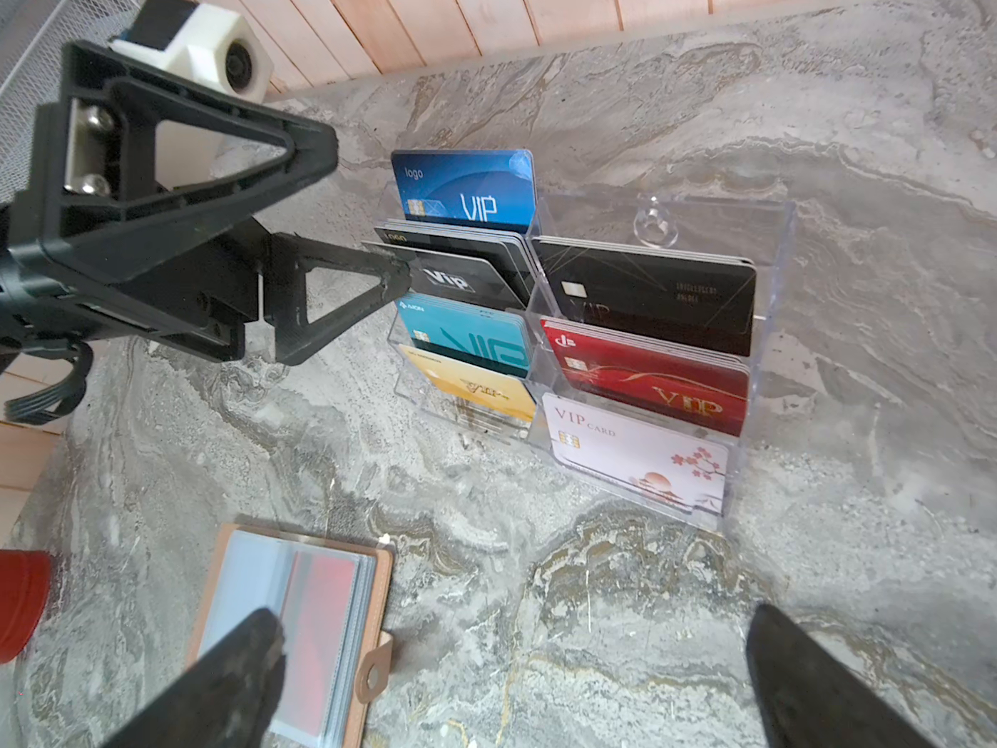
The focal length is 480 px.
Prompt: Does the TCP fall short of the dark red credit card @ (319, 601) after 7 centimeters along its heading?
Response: yep

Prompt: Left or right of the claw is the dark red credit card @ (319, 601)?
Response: left

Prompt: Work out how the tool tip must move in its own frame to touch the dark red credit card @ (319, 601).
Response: left: 11.6 centimeters, down: 16.9 centimeters and forward: 14.1 centimeters

